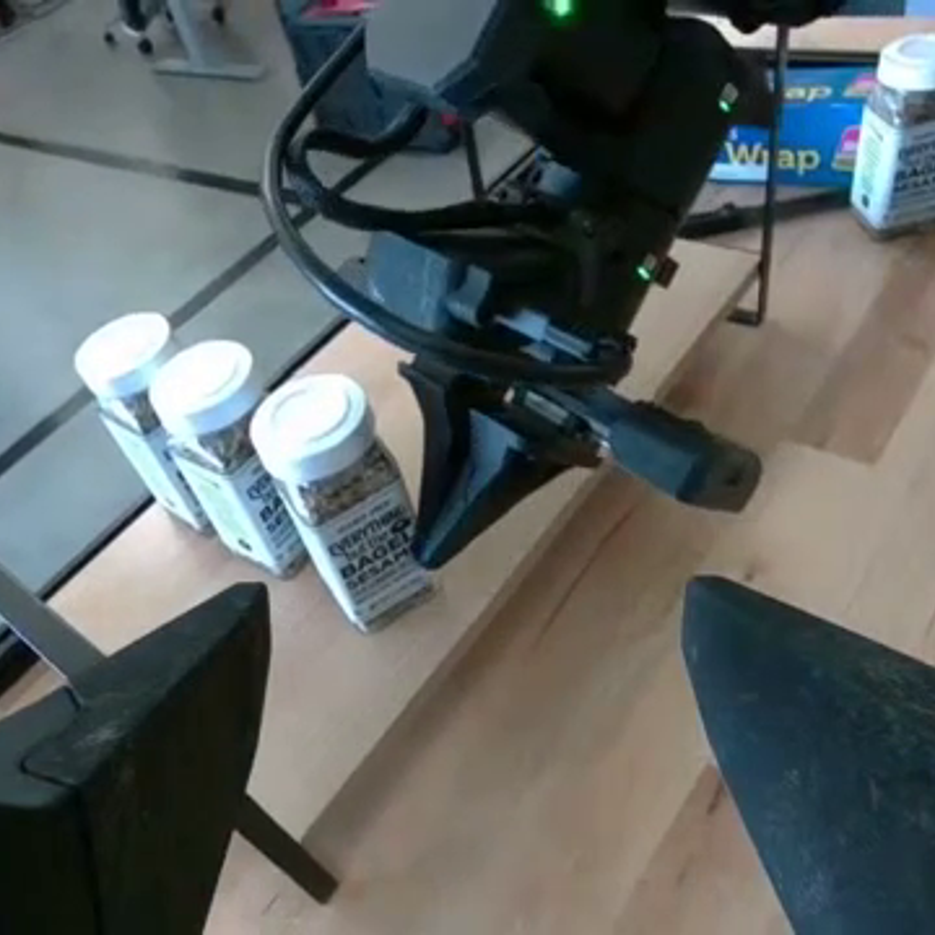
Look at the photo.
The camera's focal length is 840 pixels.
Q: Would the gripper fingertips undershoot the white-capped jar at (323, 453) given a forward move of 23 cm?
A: no
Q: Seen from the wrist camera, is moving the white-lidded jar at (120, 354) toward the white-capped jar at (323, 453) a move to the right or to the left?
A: right
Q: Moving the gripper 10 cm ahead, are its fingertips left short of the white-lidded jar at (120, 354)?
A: yes
